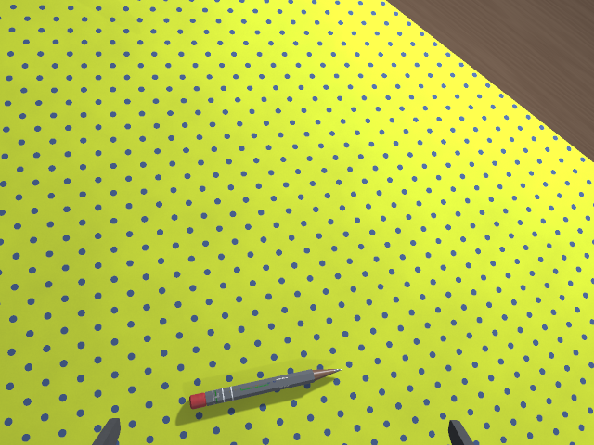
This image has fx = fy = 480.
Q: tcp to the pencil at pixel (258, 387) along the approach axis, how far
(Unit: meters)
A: roughly 0.141 meters
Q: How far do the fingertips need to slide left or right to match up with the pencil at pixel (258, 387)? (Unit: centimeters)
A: left 2.0 centimeters
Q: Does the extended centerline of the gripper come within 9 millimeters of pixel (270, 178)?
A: no
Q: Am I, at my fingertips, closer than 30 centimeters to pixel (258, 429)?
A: yes
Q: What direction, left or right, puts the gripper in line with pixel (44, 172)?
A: left
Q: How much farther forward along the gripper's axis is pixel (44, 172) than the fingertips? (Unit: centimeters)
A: roughly 21.8 centimeters
